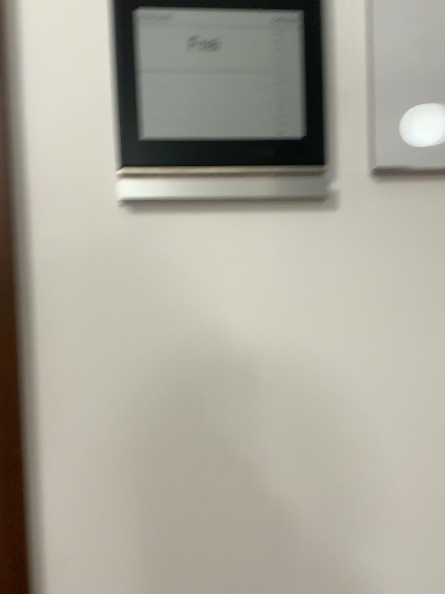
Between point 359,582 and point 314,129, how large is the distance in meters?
0.48

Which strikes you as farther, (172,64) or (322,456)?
(322,456)

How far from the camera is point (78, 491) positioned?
607mm

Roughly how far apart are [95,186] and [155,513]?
1.10ft

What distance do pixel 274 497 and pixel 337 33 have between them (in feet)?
1.58

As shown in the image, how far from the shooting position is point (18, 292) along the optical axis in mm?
579

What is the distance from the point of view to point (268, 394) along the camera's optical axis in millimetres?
631

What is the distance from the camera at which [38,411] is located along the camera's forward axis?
1.97 feet

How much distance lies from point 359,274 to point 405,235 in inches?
2.6

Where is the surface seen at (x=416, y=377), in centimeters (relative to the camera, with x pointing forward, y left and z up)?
(65, -21, -9)

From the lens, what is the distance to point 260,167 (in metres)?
0.61

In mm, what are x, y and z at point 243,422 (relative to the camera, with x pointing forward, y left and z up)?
(629, -22, -131)

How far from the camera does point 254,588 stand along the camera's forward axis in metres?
0.63

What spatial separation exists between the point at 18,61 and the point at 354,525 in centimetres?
58

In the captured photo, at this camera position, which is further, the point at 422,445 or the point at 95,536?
the point at 422,445

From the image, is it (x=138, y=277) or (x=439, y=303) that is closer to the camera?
(x=138, y=277)

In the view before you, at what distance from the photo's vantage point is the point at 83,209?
60 centimetres

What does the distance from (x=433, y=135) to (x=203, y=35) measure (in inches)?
10.2

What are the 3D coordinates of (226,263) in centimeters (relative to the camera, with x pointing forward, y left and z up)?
(62, 0, 3)

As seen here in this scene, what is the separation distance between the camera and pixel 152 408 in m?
0.61

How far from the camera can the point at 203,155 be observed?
0.60m
